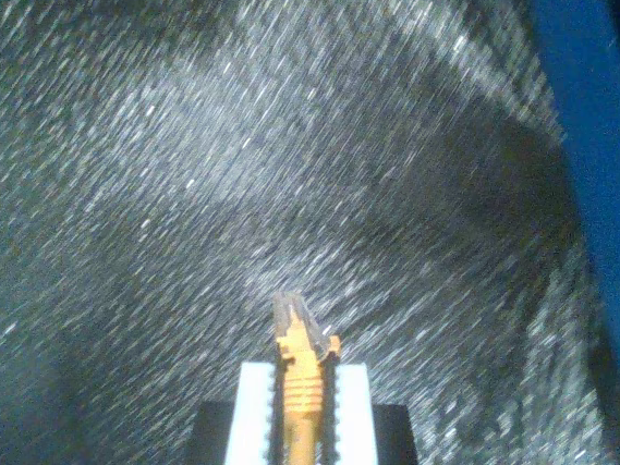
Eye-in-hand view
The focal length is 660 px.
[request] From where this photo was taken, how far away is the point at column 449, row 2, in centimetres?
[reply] 45.2 centimetres.
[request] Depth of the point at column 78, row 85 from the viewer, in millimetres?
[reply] 412 millimetres.
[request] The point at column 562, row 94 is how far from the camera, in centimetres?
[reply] 45.4 centimetres.
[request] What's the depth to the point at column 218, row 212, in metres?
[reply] 0.413 metres.
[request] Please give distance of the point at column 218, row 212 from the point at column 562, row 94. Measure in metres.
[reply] 0.246 metres.
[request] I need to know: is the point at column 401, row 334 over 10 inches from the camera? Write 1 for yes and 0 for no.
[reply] 1
